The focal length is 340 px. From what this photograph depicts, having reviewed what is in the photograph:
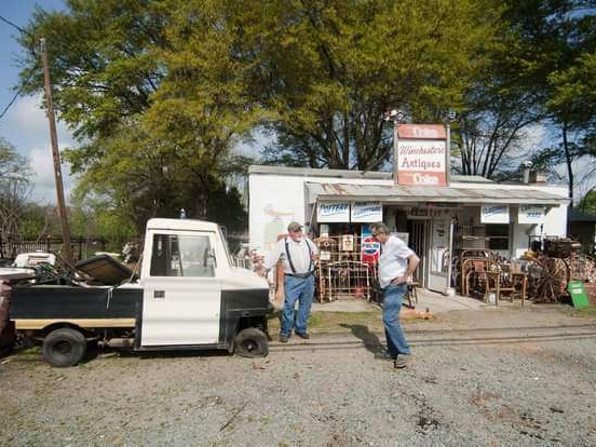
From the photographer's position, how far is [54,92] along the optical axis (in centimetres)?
1825

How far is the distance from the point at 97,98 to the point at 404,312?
1854 centimetres

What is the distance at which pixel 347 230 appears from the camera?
977 centimetres

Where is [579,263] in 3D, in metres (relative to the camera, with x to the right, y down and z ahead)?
(7.79, 1.12, 9.25)

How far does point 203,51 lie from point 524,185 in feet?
44.9

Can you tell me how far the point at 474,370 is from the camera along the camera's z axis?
4550mm

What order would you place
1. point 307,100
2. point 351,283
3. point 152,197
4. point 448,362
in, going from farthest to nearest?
point 152,197
point 307,100
point 351,283
point 448,362

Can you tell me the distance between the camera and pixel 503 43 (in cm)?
1635

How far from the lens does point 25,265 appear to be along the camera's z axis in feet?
17.9

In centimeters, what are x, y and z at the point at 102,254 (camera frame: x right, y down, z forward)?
(-270, 43, 472)

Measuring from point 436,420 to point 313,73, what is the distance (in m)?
16.2

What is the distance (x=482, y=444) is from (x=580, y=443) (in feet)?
2.99

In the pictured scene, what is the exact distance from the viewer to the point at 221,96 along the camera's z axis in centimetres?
1488

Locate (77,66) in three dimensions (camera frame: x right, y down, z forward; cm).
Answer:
(-1208, -860, 1877)

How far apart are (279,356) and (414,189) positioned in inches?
278

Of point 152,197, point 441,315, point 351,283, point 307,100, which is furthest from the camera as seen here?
point 152,197

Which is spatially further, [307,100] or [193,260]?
[307,100]

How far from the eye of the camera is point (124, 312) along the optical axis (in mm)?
4389

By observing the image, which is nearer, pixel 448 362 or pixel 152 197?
pixel 448 362

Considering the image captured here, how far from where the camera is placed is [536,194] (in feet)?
34.6

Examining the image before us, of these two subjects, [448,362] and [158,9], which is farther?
[158,9]

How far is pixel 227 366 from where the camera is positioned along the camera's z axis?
4.52 m

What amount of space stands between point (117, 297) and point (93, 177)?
13.7 meters
